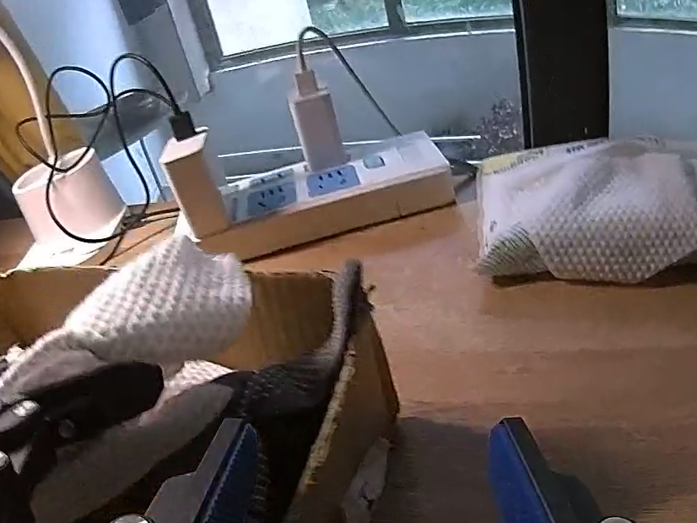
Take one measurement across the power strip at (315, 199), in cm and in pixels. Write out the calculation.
Actual span ≈ 14.4 cm
Edges: (230, 223), (447, 163)
Apparent span = √((447 − 230)² + (223 − 163)²) = 225 px
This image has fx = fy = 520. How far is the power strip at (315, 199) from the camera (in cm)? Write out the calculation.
Distance from the camera = focal length × actual span ÷ apparent span = 520 × 14.4 ÷ 225 = 33.3 cm
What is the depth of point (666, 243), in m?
0.227
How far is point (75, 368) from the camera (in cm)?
13.1
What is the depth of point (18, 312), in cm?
27.1
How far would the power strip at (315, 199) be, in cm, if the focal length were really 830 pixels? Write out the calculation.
Distance from the camera = focal length × actual span ÷ apparent span = 830 × 14.4 ÷ 225 = 53.1 cm
